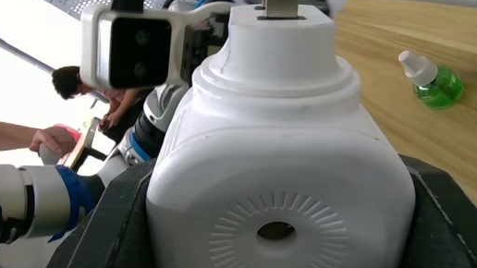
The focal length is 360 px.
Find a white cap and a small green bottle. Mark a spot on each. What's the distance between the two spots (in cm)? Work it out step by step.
White cap: at (420, 68), depth: about 38.3 cm
Small green bottle: at (438, 87), depth: about 39.5 cm
Offset across the image: about 3.2 cm
Depth offset = 39.5 - 38.3 = 1.2 cm
Total distance = sqrt(offset across the image^2 + depth offset^2) = sqrt(3.2^2 + 1.2^2) = 3.4 cm
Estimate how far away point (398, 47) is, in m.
0.548
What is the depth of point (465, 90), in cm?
41.9
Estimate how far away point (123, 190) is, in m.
0.077
